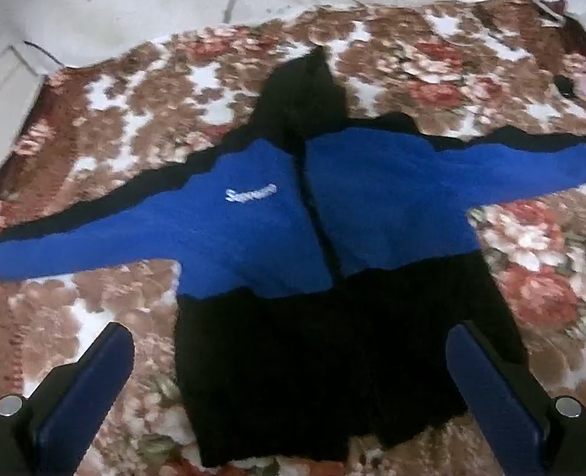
Operator: Which is further off, the spot at pixel (x=111, y=221) or the spot at pixel (x=54, y=98)? Tell me briefly.
Robot: I'd go with the spot at pixel (x=54, y=98).
Operator: i need the depth for the spot at pixel (x=152, y=382)
Answer in metres. Tell me briefly.
Robot: Somewhere near 0.522 metres.
Operator: Need the farther of the spot at pixel (x=536, y=210) and the spot at pixel (x=413, y=455) from the camera. Tell me briefly.
Robot: Probably the spot at pixel (x=536, y=210).
Operator: How much distance separates the camera from the spot at pixel (x=464, y=241)? Answer in metres. Tell me briefly.
Robot: 0.598 metres.
Operator: I need the actual distance from the spot at pixel (x=54, y=98) to the spot at pixel (x=121, y=453), not the on-screen one. Answer in metres. Tell me briefly.
Robot: Looks like 1.041 metres.
Operator: What's the range from the camera to the spot at pixel (x=121, y=453)? Answer in metres. Tell me briefly.
Robot: I'd say 0.463 metres.
